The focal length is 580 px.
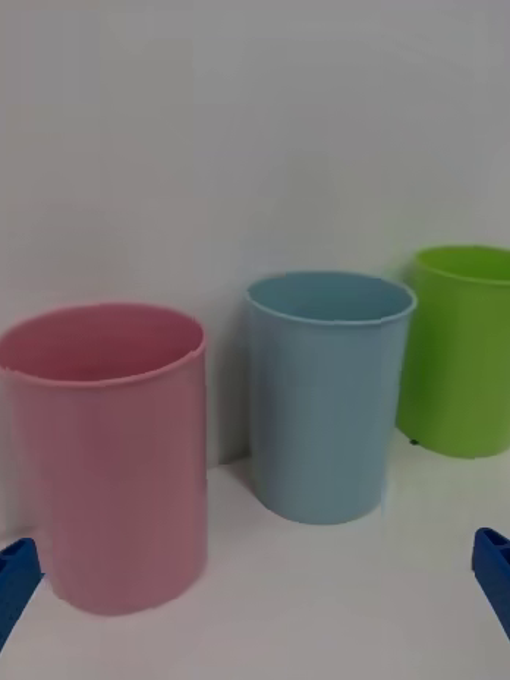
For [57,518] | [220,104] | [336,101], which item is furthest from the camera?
[336,101]

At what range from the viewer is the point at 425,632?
1.486 ft

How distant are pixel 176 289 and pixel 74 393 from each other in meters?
0.216

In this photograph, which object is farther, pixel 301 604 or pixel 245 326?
pixel 245 326

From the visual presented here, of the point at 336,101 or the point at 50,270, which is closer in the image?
the point at 50,270

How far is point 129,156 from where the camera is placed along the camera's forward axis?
515mm

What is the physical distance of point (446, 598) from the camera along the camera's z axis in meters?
0.486

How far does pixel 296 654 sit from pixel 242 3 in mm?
549

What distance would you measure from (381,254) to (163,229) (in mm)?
283

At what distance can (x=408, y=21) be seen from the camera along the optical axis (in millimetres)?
613

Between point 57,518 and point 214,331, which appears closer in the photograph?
point 57,518

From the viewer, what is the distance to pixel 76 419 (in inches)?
15.61

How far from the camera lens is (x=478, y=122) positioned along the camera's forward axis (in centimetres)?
71.3

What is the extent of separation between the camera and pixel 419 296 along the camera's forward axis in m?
0.671

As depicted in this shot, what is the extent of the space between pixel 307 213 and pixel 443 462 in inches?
13.26

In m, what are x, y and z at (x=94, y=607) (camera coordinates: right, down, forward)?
(-0.136, 0.226, 0.470)

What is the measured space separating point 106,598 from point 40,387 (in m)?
0.200

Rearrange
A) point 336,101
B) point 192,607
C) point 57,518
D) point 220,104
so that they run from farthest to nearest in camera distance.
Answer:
point 336,101, point 220,104, point 192,607, point 57,518

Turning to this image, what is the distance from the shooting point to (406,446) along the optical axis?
28.43 inches

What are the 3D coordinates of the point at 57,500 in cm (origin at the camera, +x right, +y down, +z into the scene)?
(-15.1, 12.3, 43.3)

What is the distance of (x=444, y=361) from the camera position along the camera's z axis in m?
0.663

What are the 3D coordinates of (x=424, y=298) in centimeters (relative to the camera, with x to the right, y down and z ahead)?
(19.4, -4.7, 66.5)

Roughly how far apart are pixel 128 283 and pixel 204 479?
199mm
